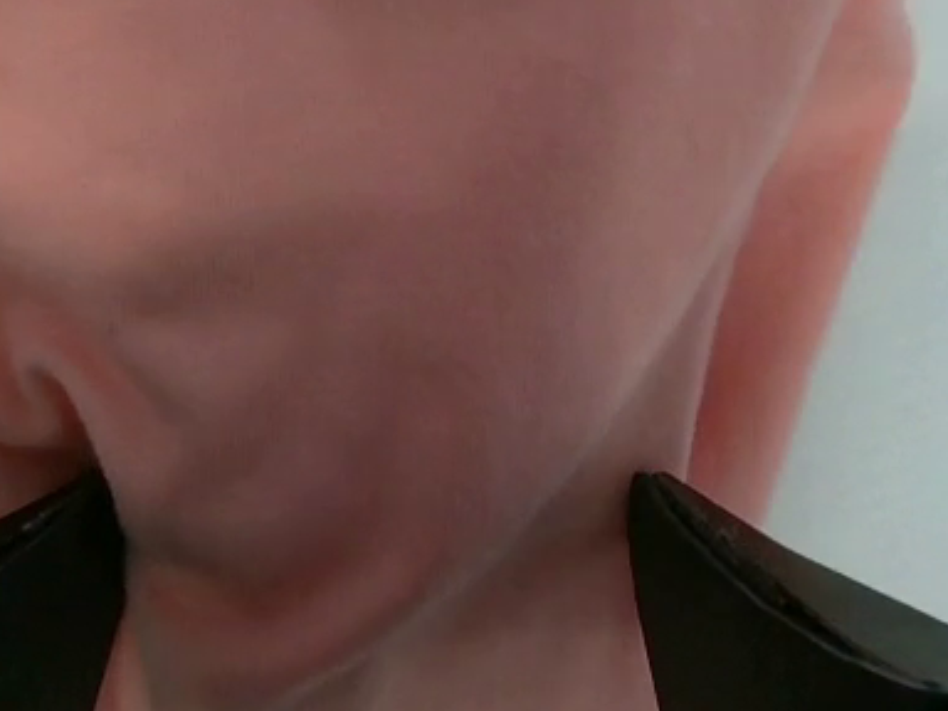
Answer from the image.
The pink cloth at (282, 144) is to the right of the end effector, true? True or false?
False

Is the pink cloth at (282, 144) still farther away than 50 millimeters along the line the tool tip is pointing? True or false?
False

